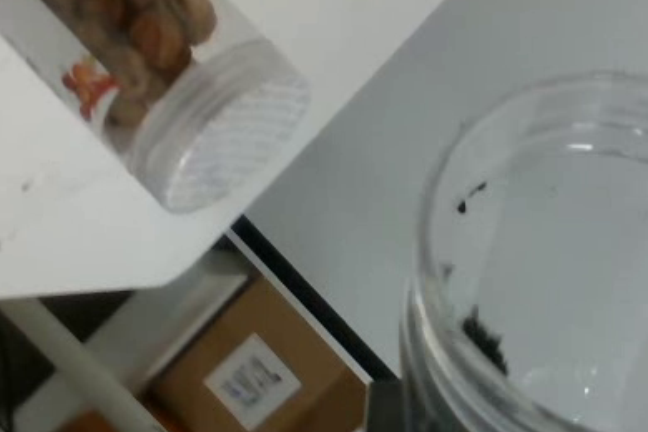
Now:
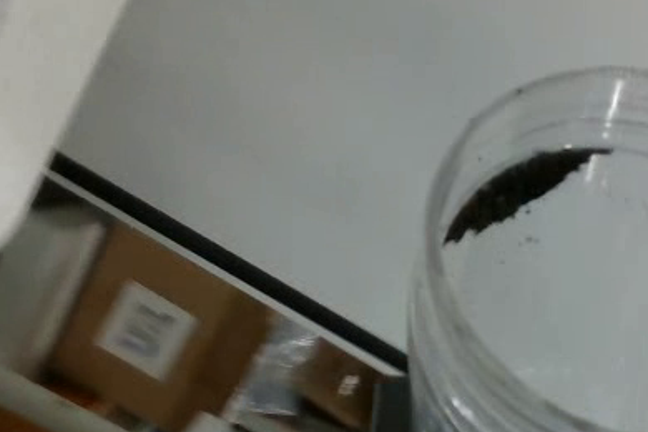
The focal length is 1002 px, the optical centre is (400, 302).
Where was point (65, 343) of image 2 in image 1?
[174, 373]
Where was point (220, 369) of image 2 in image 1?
out of view
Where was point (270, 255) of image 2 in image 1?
[391, 350]
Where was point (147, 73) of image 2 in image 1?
[332, 154]
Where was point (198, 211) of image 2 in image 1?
[338, 291]
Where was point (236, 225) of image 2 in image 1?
[369, 314]
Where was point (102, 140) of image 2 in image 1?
[272, 202]
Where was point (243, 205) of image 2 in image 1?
[381, 297]
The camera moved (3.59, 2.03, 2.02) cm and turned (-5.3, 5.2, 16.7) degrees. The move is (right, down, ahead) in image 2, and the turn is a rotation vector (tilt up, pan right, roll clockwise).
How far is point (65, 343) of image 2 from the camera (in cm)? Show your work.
Same point in image 1: (174, 373)
Lens distortion: small
With the camera's turn undone = (174, 373) rotated by (5.3, -5.2, -16.7) degrees = (96, 358)
Disparity in x = 96 - 65 = 31 px
Pixels from centre = 96 - 400 = -304 px
Depth = (focal length * move right - pixels from centre * move ahead) / disparity = (1002 * 3.59 - (-304) * 2.02) / 31 = (3597.18 - (-614.08)) / 31 = 4211.26 / 31 = 135.8 cm
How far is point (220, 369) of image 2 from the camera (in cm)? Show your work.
Same point in image 1: out of view, so can't triangulate
Depth by eye ≈ 131.6 cm
